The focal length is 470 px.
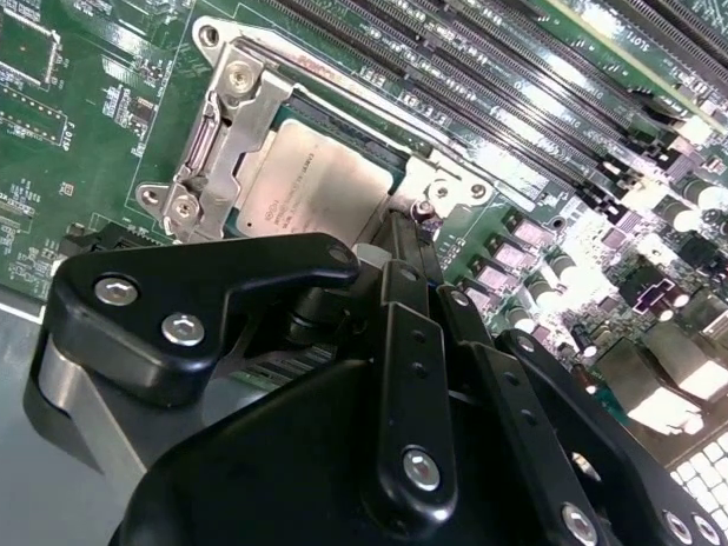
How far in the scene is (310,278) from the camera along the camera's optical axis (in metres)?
0.102

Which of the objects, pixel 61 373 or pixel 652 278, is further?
pixel 652 278

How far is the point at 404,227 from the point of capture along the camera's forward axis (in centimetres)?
15.4

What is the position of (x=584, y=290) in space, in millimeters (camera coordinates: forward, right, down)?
(176, 84, 6)

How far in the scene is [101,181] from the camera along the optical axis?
153 mm

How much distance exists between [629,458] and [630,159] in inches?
3.60

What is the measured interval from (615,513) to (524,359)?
35 mm

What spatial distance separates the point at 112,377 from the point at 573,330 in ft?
0.546

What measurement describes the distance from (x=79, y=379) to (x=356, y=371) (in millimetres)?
45

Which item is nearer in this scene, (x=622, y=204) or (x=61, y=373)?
(x=61, y=373)

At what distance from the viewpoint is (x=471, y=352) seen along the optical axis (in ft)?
0.323

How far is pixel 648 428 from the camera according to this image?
0.615 ft

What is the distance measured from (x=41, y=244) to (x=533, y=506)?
0.176 meters

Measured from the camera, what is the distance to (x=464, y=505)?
0.229ft

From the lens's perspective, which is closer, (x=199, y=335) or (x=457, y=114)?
(x=199, y=335)

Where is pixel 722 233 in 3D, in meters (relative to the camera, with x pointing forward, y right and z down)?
(0.163, 0.128, -0.014)

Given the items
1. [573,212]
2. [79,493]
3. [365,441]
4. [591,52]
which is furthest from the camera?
[79,493]

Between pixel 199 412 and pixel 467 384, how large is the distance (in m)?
0.052

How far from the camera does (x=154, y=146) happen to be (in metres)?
0.148

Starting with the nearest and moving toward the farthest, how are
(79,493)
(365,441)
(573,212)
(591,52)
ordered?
(365,441), (591,52), (573,212), (79,493)

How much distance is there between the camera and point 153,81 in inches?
5.42

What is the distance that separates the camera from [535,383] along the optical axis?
4.22 inches

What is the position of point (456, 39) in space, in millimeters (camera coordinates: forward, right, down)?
(130, 26, -66)
